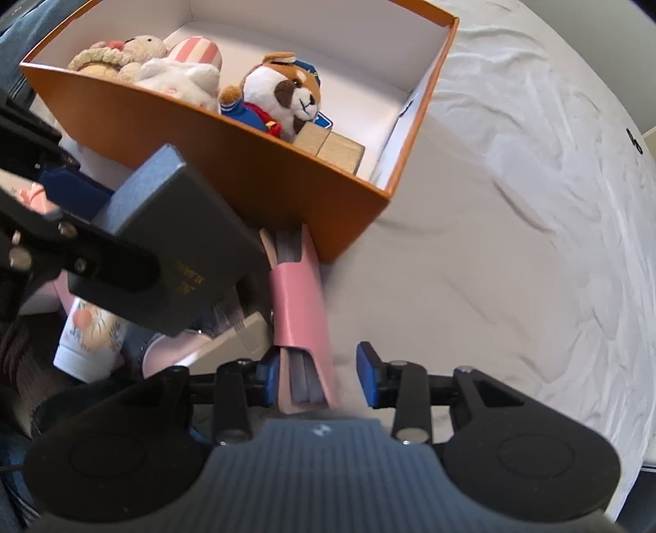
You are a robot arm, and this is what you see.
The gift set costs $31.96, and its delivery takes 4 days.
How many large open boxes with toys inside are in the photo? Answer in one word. One
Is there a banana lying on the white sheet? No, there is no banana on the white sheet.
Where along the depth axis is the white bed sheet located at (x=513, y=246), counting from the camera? 10.9 in
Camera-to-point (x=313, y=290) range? 6.0 in
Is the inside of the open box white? Yes, it is white.
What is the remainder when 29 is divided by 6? The remainder is 5.
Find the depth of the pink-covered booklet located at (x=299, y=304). 5.3 in
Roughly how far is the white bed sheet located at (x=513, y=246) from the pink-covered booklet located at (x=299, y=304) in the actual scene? 10.0 in
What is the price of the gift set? It costs $31.96.
